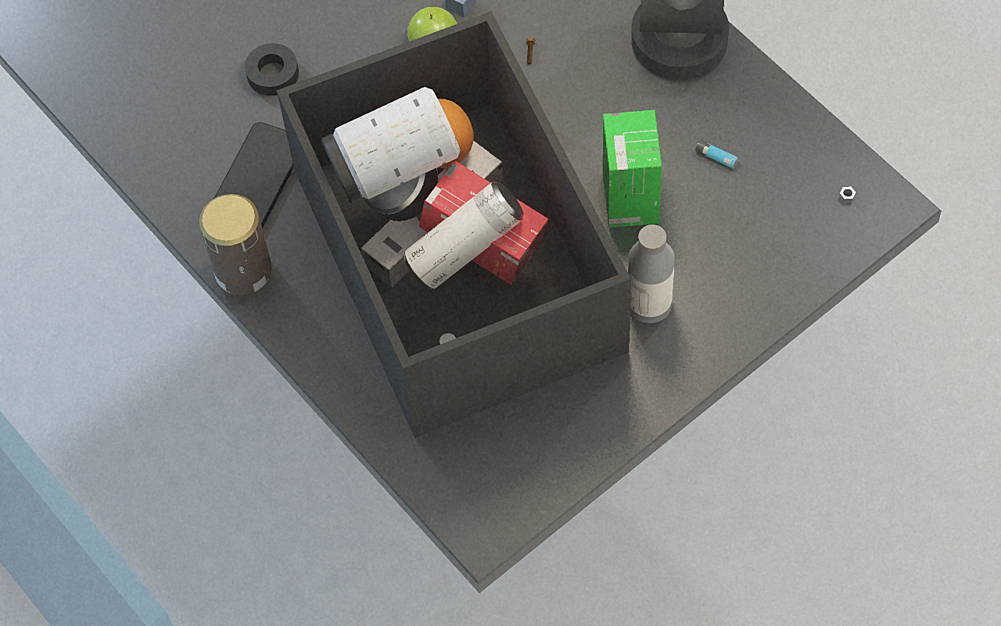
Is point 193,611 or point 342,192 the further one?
point 193,611

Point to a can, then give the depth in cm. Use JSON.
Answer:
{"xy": [463, 235], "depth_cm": 241.8}

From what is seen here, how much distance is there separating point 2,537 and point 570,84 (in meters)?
0.902

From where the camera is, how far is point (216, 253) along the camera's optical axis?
2473 mm

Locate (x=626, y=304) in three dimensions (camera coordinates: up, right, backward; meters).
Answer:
(0.009, 0.135, -2.398)

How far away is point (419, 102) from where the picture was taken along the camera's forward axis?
241.7 centimetres

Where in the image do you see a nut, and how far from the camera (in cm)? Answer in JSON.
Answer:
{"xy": [846, 198], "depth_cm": 257.6}

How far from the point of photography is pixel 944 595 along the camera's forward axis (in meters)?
3.142

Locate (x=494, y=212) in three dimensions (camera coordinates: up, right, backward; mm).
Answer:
(109, -6, -2407)

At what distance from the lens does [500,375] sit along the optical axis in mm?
2418

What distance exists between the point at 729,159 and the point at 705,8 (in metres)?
0.177

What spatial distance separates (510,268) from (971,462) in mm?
1065

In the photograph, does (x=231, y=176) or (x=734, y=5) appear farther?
(x=734, y=5)

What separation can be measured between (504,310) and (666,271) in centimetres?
20.8

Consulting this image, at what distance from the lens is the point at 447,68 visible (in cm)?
256.4

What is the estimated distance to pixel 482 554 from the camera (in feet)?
7.851

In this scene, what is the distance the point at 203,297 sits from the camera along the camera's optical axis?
341.4 cm

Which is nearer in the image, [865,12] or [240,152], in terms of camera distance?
[240,152]

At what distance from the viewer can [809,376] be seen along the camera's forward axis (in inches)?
130.39
